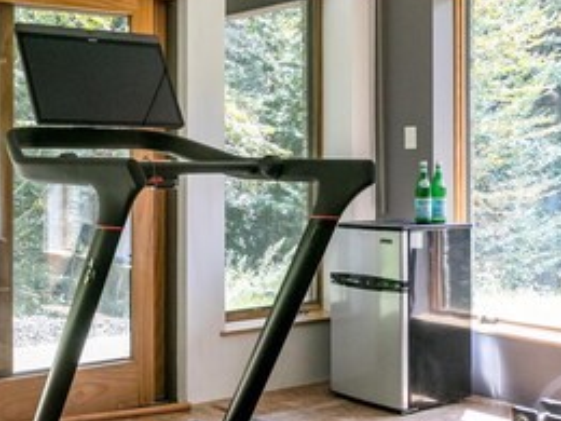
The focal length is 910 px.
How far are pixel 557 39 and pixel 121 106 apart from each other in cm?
277

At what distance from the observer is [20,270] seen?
3.98m

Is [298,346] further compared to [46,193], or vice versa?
[298,346]

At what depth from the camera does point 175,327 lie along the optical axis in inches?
178

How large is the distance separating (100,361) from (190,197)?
0.90 m

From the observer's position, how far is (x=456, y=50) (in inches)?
201

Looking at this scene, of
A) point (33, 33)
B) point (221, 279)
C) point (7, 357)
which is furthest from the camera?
point (221, 279)

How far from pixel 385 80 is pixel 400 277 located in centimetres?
127

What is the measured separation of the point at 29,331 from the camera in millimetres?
4030

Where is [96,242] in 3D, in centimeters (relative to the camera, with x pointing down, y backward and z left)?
(9, -244, 50)

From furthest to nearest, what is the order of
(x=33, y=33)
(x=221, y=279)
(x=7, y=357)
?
(x=221, y=279) → (x=7, y=357) → (x=33, y=33)

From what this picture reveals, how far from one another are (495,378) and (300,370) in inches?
39.1

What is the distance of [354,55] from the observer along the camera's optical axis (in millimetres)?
5134

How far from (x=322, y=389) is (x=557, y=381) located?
1178 mm

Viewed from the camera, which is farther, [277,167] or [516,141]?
[516,141]

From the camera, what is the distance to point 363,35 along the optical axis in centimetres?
519

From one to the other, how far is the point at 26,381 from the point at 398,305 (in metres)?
1.79

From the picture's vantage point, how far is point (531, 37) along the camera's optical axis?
188 inches

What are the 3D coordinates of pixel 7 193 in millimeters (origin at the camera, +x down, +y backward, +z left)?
(-74, -3900, 1202)

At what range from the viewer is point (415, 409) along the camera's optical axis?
4.57 m

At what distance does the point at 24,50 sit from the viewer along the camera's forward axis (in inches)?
95.8

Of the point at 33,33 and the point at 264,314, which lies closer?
the point at 33,33

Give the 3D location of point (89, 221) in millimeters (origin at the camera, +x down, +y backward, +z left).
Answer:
(52, -4186, 893)
